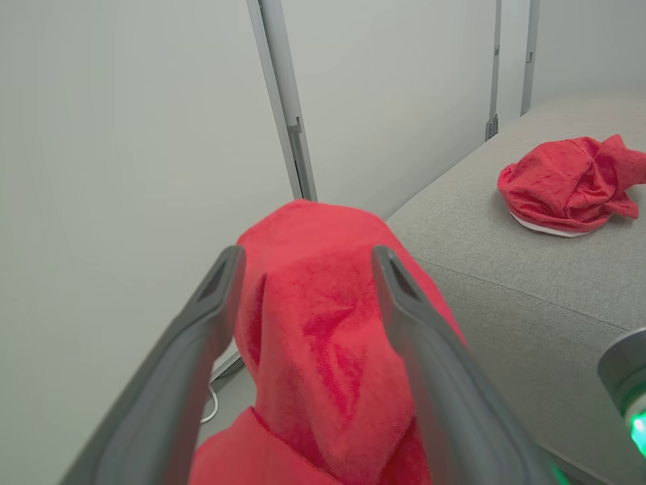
farther one between the surface at [603, 198] and the surface at [97, 175] ... the surface at [97, 175]
the surface at [109, 176] vs the surface at [610, 278] farther ... the surface at [109, 176]
depth to the surface at [595, 398] ... 351 millimetres
camera depth of the surface at [26, 322] ... 451 millimetres
range to the surface at [543, 269] ... 400 millimetres
